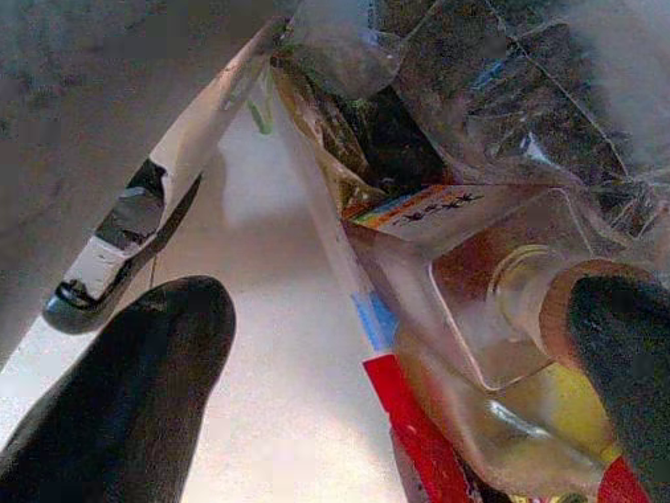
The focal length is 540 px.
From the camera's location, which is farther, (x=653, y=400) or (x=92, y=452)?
(x=653, y=400)

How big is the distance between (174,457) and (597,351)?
2.72 inches

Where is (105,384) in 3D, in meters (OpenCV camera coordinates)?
(-0.028, 0.016, 0.064)

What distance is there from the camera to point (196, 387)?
0.082 metres

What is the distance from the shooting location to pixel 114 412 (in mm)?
61

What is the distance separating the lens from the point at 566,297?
11.2cm

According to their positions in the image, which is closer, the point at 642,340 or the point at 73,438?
the point at 73,438

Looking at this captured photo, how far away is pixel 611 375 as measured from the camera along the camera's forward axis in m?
0.086

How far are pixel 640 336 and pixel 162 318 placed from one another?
0.071 m

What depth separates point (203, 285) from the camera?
0.298 feet

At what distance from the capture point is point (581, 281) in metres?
0.098

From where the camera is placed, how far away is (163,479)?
7.0 centimetres

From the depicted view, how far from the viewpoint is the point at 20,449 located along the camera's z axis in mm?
57

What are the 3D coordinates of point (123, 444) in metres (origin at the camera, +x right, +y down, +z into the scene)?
(-0.024, 0.022, 0.060)

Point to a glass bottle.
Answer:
(493, 315)

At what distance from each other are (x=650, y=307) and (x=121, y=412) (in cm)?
7.5
